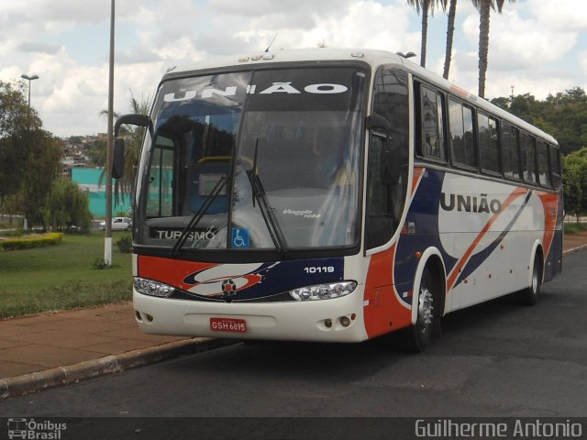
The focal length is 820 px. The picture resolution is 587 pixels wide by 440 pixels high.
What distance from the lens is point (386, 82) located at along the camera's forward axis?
28.8 ft

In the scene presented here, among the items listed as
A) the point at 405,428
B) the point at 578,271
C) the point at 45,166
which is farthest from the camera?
the point at 45,166

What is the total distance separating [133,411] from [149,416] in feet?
0.85

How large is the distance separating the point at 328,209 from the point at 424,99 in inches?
102

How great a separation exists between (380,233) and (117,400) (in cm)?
308

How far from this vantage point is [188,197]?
8.38 metres

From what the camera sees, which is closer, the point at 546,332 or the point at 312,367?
the point at 312,367

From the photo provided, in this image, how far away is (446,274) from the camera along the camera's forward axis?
1047 centimetres

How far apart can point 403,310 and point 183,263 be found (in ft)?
8.17

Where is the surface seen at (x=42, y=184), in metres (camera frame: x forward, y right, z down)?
(32.72, -10.00, -1.41)

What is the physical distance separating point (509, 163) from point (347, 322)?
668 centimetres

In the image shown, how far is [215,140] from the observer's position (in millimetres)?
8383

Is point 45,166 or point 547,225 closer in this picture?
point 547,225

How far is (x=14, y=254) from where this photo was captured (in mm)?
43531

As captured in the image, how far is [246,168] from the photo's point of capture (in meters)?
8.12

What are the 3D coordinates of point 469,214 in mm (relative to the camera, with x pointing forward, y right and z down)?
(11445, 2450, -70)

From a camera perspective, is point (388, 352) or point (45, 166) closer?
point (388, 352)

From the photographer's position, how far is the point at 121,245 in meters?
41.1

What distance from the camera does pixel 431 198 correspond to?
32.6 feet

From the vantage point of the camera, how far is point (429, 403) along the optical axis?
23.3 feet

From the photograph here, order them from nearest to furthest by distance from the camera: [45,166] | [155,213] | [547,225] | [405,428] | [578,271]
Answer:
[405,428] → [155,213] → [547,225] → [578,271] → [45,166]

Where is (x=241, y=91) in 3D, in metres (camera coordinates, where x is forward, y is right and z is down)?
(8.54, -0.54, -1.34)

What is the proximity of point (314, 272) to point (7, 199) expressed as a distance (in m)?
29.1
